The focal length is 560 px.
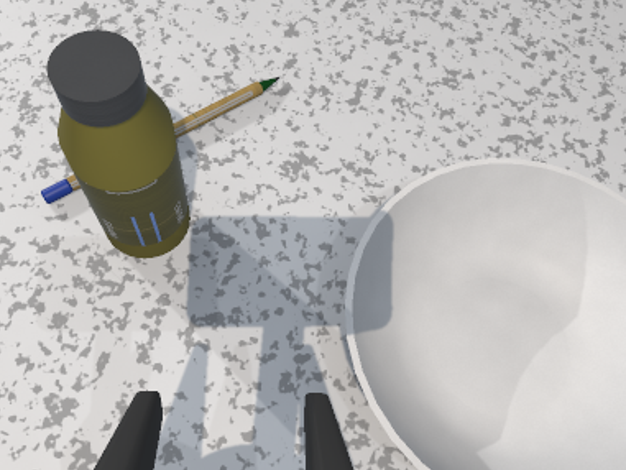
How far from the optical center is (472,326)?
27.0 centimetres

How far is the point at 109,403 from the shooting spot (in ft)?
0.781

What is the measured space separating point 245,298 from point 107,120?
113mm

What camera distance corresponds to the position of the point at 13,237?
266 millimetres

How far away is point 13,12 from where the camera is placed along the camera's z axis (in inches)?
12.89

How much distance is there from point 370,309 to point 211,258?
0.273ft

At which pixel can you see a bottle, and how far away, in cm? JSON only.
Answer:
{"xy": [120, 143], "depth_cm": 19.4}

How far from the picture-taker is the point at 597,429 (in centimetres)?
24.8

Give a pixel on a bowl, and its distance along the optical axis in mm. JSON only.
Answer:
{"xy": [529, 345], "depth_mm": 269}

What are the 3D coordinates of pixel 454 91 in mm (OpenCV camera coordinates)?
(82, -84, 337)

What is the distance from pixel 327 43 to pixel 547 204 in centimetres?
15.9

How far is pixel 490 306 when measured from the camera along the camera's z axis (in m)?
0.275

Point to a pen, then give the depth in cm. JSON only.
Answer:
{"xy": [181, 129], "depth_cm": 29.7}

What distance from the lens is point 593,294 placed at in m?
0.277

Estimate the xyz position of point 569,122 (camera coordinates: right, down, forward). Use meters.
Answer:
(0.148, -0.065, 0.336)

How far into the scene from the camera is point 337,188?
0.983 ft
